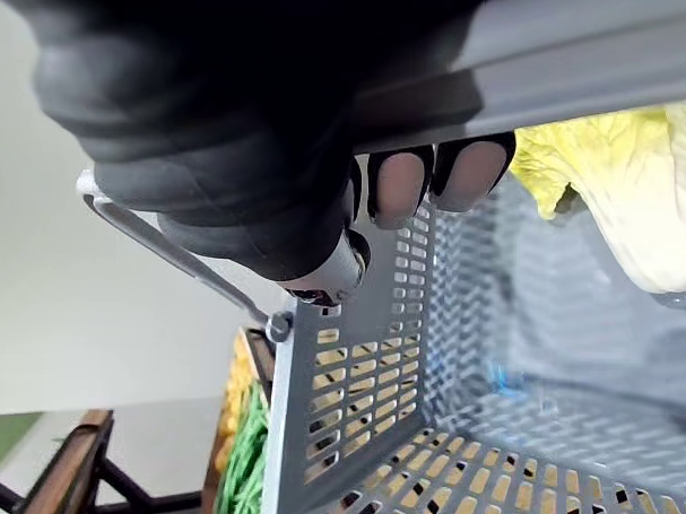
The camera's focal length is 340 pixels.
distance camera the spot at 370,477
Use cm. 26.0cm
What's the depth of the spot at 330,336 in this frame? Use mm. 252mm
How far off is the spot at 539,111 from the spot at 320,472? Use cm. 25.7cm
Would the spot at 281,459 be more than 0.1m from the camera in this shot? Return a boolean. True
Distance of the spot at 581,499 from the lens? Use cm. 22.7cm
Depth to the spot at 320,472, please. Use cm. 24.2cm
